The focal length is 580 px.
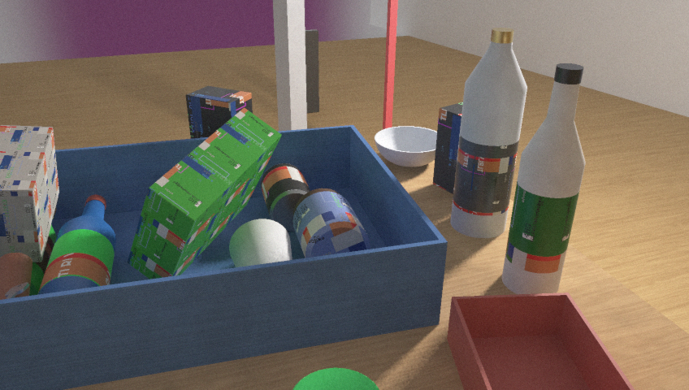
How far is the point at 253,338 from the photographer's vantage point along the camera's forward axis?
2.158 ft

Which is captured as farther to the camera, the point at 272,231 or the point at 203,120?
the point at 203,120

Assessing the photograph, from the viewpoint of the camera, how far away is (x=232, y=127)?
75.2 cm

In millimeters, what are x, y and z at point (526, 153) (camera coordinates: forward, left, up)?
(717, -224, 52)

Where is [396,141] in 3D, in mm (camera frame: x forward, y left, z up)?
(1214, -109, 111)

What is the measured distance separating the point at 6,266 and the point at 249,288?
29.1 centimetres

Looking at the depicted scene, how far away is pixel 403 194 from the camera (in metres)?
0.778

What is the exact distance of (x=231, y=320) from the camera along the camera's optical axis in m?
0.639

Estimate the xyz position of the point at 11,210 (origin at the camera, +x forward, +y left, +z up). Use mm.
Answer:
(686, 392, -18)

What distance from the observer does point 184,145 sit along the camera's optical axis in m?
0.943

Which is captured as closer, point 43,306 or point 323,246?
point 43,306

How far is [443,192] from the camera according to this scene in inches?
41.27

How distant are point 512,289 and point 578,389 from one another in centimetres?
18.1

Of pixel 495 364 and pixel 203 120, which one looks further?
pixel 203 120

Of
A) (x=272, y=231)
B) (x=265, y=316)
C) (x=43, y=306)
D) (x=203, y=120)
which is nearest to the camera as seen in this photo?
(x=43, y=306)

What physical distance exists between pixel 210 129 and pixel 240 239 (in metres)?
0.303

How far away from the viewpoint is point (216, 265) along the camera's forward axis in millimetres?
830

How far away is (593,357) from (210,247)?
1.767 feet

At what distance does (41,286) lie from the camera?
676 millimetres

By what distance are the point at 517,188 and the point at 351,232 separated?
0.725 ft

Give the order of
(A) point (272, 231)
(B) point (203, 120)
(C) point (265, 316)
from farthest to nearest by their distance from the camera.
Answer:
(B) point (203, 120) → (A) point (272, 231) → (C) point (265, 316)

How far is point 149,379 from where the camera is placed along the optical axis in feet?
2.091

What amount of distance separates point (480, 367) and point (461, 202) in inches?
14.56
